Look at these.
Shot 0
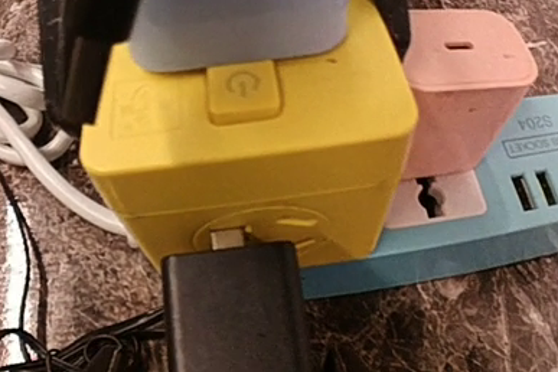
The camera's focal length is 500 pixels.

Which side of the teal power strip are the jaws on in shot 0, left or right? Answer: Left
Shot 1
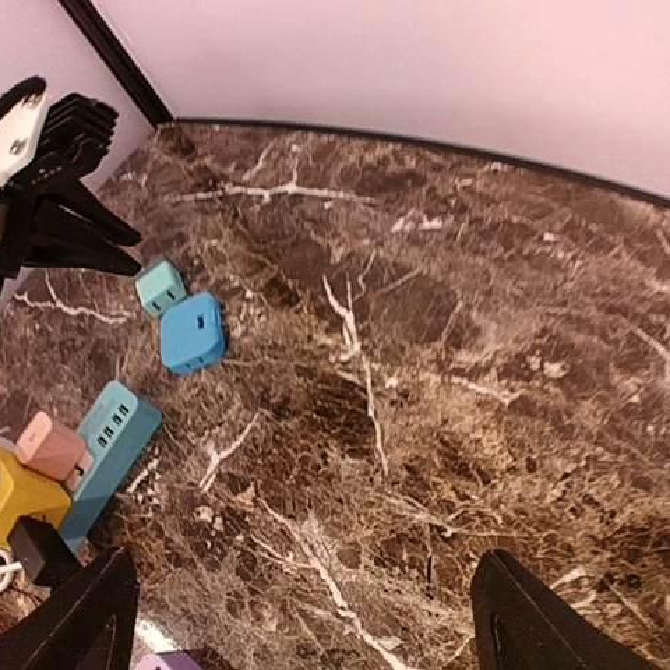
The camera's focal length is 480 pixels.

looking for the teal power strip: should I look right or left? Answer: Left
